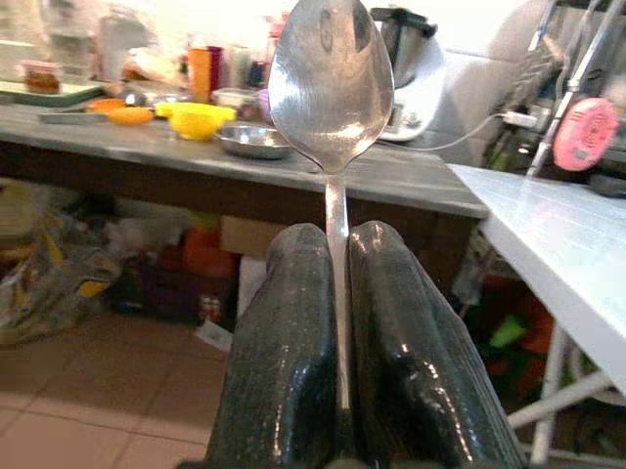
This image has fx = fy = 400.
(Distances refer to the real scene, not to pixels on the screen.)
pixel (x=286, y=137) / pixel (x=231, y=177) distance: 52 centimetres
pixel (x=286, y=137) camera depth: 12 centimetres
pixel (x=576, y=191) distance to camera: 82 centimetres
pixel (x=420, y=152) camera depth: 92 centimetres
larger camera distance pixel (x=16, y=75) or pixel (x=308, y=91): pixel (x=16, y=75)
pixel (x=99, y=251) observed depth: 119 centimetres
